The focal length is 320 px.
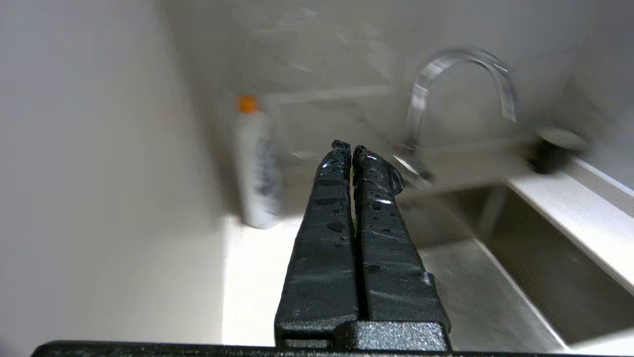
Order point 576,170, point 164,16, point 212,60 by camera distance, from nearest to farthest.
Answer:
point 164,16
point 212,60
point 576,170

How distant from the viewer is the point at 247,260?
624 mm

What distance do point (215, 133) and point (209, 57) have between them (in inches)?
5.87

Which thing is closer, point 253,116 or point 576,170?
point 253,116

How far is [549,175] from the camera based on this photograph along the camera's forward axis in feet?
2.673

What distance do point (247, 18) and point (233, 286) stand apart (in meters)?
0.492

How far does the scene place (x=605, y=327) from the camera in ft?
2.021

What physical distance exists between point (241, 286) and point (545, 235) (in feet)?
2.197

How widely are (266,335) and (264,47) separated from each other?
522 millimetres

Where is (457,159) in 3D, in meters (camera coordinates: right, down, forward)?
(0.374, -0.066, 0.867)

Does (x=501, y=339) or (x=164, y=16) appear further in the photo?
(x=501, y=339)

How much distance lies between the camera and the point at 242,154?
60.3 cm

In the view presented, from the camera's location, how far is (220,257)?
57.6cm

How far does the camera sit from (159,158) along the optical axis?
0.394m

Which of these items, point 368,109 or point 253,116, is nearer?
point 253,116

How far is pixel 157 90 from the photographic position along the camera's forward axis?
41.8cm

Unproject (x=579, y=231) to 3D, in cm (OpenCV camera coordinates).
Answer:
(54.1, 9.8, 66.4)

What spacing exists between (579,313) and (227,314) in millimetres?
704

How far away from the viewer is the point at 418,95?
0.689 meters

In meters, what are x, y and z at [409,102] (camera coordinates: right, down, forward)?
(0.218, -0.194, 0.767)

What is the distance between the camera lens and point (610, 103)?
72.6 centimetres

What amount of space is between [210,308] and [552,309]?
0.735 m

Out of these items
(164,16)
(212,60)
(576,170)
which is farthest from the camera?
(576,170)
